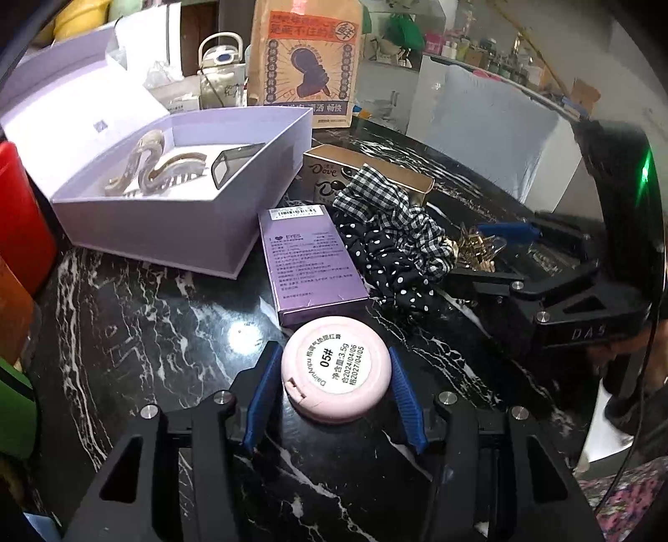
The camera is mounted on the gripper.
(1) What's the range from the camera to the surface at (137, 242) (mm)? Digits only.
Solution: 144
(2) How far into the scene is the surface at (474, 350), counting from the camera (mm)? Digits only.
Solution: 138
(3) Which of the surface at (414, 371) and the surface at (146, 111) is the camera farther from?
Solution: surface at (146, 111)
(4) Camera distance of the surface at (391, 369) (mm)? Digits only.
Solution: 108
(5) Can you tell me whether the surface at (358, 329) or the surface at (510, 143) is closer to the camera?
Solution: surface at (358, 329)
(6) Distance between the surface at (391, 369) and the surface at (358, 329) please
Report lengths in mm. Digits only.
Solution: 24
